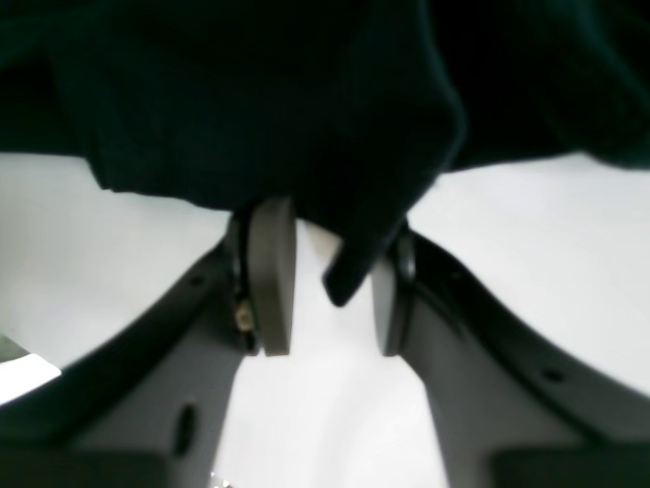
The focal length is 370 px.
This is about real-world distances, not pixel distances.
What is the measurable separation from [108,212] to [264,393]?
0.145 m

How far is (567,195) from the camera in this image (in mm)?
112

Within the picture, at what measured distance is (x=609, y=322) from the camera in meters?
0.110

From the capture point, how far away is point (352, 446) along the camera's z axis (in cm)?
16.1

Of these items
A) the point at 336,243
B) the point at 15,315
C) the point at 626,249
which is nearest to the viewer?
the point at 626,249

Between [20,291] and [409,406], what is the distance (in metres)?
0.312

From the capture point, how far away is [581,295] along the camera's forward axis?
113 mm

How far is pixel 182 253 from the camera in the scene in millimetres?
200

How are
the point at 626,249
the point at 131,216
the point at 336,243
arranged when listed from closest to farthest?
the point at 626,249, the point at 336,243, the point at 131,216

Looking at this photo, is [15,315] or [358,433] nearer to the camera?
[358,433]

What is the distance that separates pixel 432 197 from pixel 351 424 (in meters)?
0.102

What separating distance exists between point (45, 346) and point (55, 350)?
1.4cm

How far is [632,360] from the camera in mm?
108

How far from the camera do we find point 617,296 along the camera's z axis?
0.108 metres

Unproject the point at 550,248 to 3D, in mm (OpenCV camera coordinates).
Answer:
(71, 1, 116)

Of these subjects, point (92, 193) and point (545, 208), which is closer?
point (545, 208)

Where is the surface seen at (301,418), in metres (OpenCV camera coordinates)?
(-0.011, 0.081, 0.173)

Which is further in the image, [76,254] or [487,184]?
[76,254]

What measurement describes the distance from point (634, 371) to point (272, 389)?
14.1cm

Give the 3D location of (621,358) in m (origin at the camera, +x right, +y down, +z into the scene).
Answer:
(0.089, 0.035, 0.110)

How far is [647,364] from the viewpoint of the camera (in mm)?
107

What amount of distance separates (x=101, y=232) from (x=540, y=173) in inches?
9.46

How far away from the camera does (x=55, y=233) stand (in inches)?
10.20
